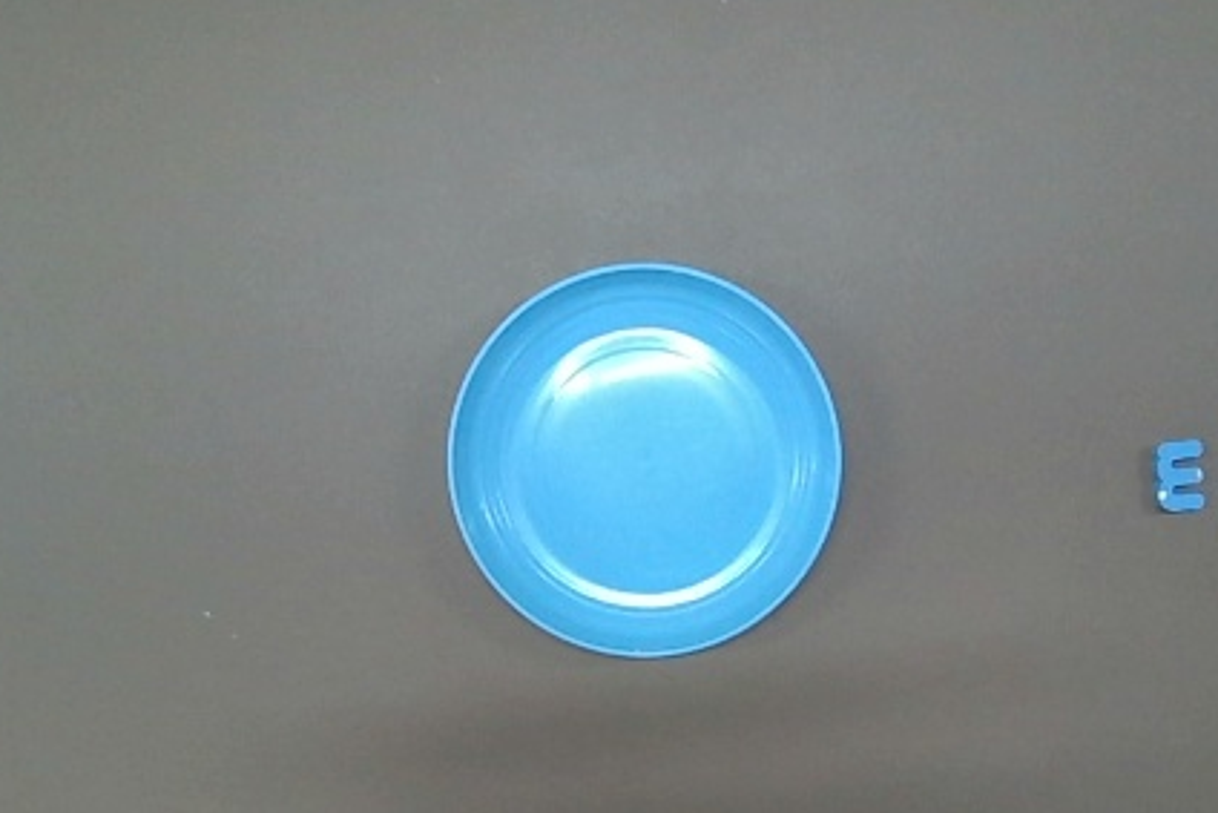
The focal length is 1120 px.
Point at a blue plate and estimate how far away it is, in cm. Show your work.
Location: (642, 435)
Endpoints: (449, 461), (840, 461)
Apparent size = 840 - 449 = 391 px
True size ≈ 19.6 cm
Distance from the camera = focal length * true size / apparent size = 1120 * 19.6 / 391 = 56.1 cm
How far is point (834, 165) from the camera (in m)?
0.568
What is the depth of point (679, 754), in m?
0.600
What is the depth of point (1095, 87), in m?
0.564
